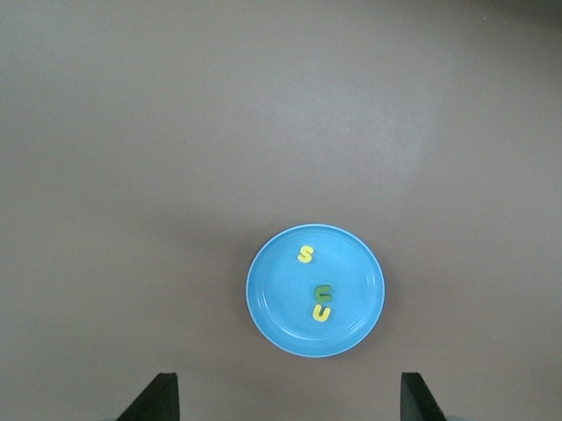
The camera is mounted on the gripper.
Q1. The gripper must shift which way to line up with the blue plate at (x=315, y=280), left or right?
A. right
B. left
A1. A

